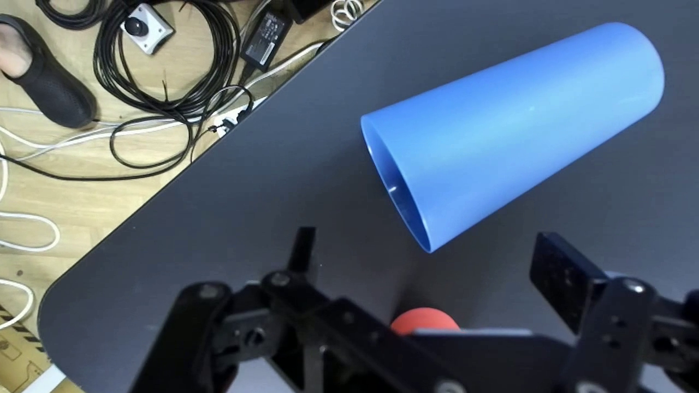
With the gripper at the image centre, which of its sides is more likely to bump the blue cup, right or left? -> right
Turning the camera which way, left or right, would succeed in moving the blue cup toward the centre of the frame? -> right
